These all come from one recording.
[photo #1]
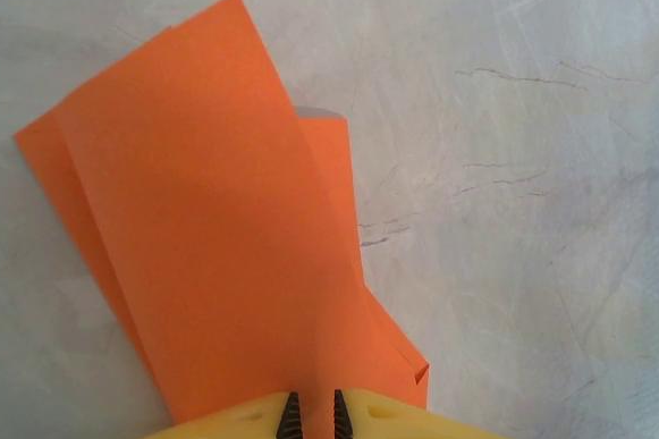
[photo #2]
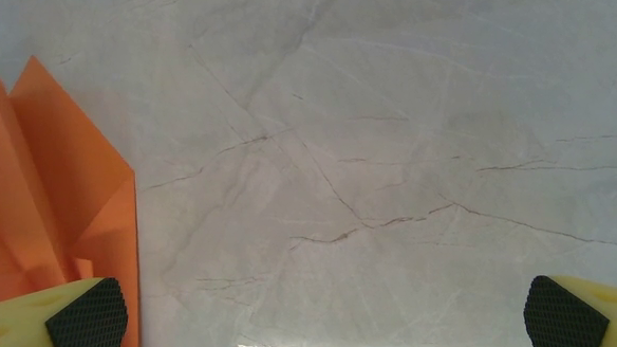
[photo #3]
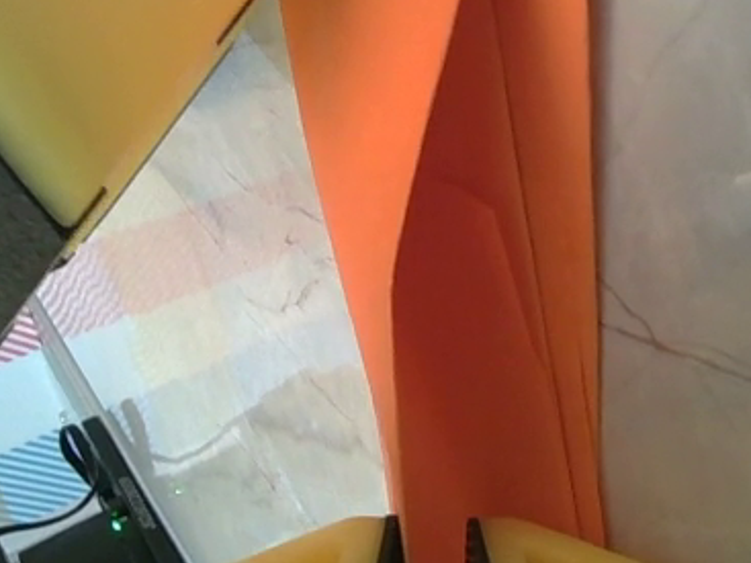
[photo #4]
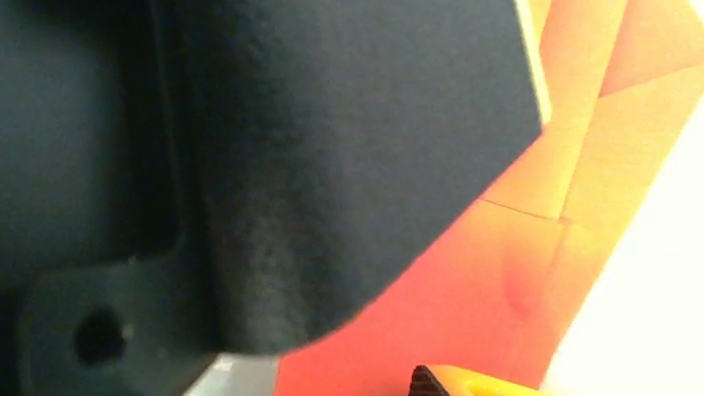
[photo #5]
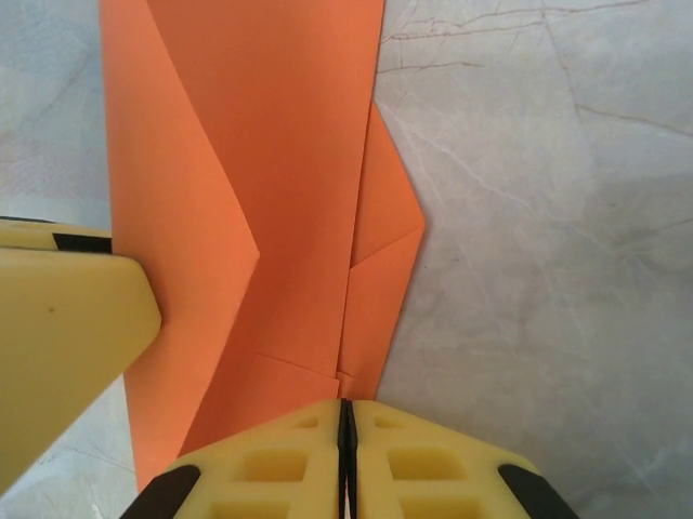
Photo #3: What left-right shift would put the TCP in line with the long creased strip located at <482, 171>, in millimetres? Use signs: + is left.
-5
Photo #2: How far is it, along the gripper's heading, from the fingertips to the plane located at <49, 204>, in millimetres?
116
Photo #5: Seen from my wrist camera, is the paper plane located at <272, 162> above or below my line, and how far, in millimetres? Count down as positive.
-54
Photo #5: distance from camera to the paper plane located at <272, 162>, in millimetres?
78
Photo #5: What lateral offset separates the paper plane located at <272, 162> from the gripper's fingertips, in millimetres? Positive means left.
14
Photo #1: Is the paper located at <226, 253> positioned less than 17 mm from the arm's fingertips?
No
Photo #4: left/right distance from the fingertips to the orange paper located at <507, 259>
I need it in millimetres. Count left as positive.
-40
